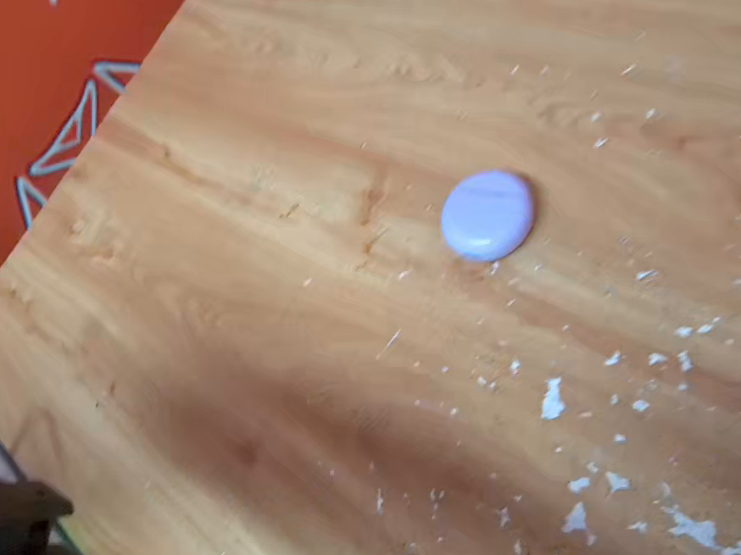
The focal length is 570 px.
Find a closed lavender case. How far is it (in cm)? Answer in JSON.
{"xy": [488, 214], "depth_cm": 31.1}
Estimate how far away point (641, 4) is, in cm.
33.7
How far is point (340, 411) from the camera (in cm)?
33.0
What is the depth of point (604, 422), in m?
0.267
